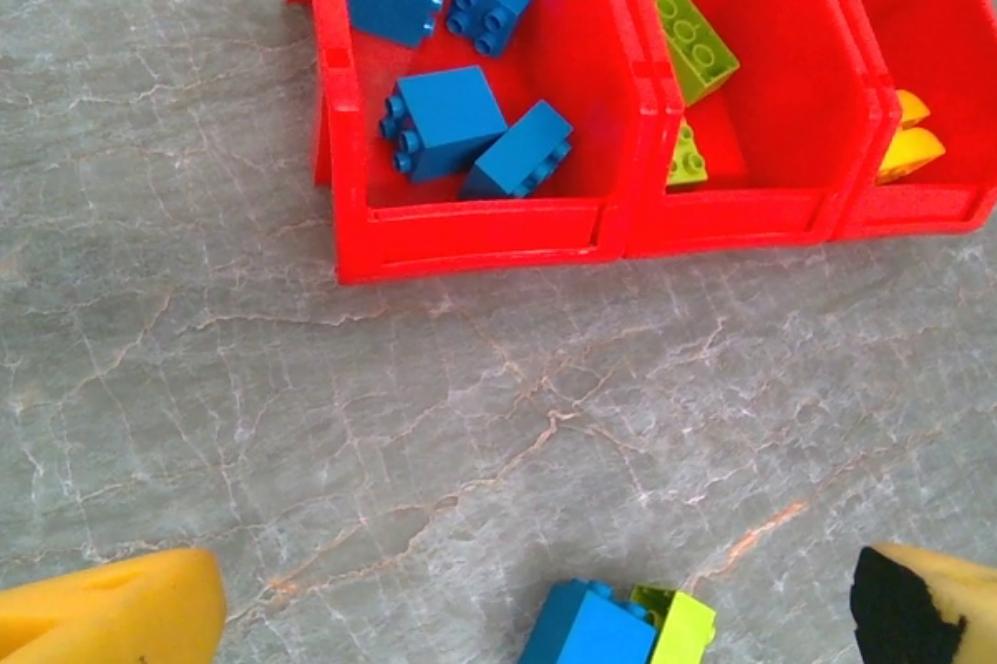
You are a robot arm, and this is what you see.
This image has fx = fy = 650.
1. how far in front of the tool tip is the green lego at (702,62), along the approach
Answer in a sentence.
Counting only the direction the gripper points, the green lego at (702,62) is ahead of the jaw tips by 30.7 centimetres.
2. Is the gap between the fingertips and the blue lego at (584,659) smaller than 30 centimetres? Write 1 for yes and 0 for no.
1
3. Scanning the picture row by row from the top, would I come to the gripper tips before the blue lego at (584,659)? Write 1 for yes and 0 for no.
1.
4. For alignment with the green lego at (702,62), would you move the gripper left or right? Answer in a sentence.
To reach the green lego at (702,62), the hand has to go right.
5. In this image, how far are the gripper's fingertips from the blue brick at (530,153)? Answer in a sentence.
The blue brick at (530,153) sits 21.1 centimetres from the gripper's fingertips.
